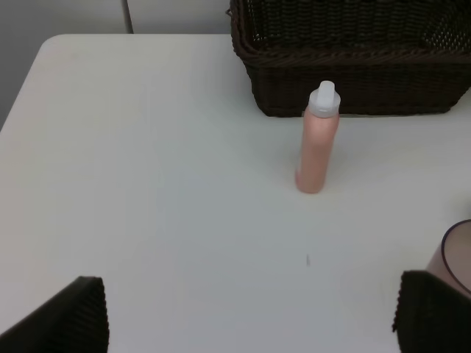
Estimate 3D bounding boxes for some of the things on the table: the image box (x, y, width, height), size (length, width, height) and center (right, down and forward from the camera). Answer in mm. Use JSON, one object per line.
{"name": "pink bottle", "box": [296, 81, 45, 112], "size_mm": [30, 28, 120], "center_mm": [77, -30, 427]}

